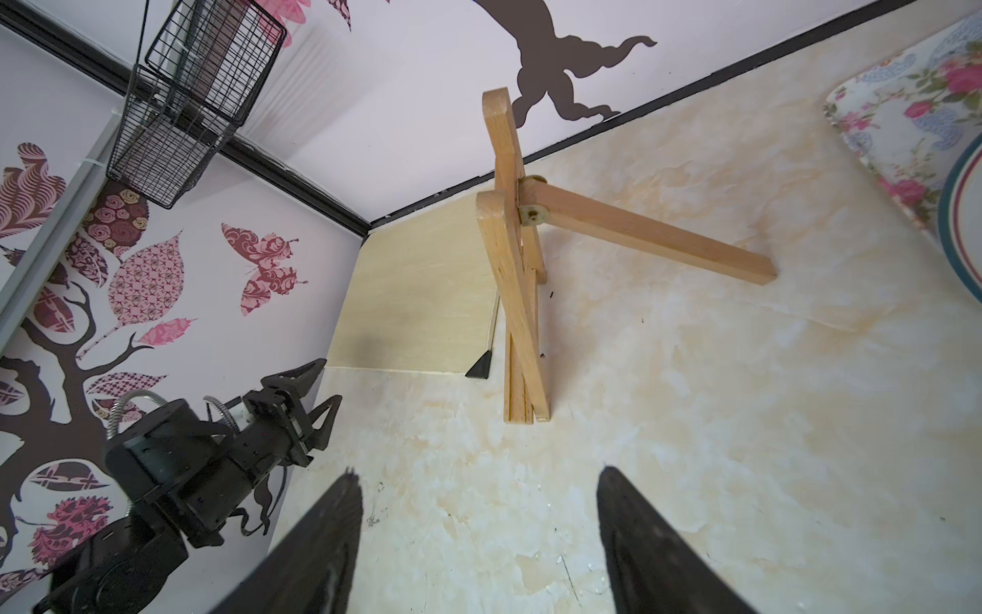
**Question:** The easel near <523, 203> is the target. How far do I shift sideways and vertically to align? Measure in inches. Answer in a sentence.
**Answer:** Translate 1.0 in right and 1.7 in up.

**Question:** How far is it, along the gripper's heading, from the fingertips to the easel near <523, 203>? Measure in inches. Answer in a sentence.
**Answer:** It's 5.6 in.

